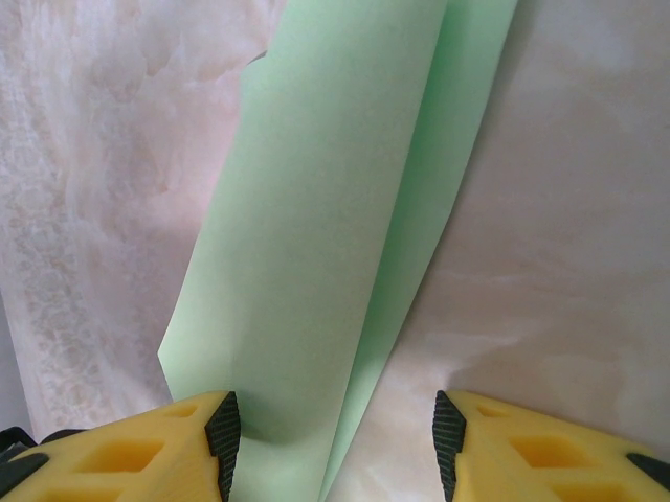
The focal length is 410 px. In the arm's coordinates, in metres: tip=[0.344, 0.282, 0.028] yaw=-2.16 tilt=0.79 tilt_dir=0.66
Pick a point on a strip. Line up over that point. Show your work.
Strip: at (325, 230)
Going straight down, the gripper lands at: (380, 384)
Offset right in the picture ≈ -0.016 m
Offset up in the picture ≈ 0.038 m
Picture right, in the arm's axes = (cos(yaw), sin(yaw)) = (cos(-2.16), sin(-2.16)) = (-0.556, -0.831)
Picture up, in the arm's axes = (-sin(yaw), cos(yaw)) = (0.831, -0.556)
Move = offset right × picture right + offset up × picture up = -0.016 × (-0.556, -0.831) + 0.038 × (0.831, -0.556) = (0.040, -0.008) m
New position = tip + move = (0.344, 0.282) + (0.040, -0.008) = (0.384, 0.274) m
Distance to move = √(0.040² + (-0.008)²) = 0.041 m
Lined up before moving (within 0.02 m)? 0.041 ≥ 0.02, so no
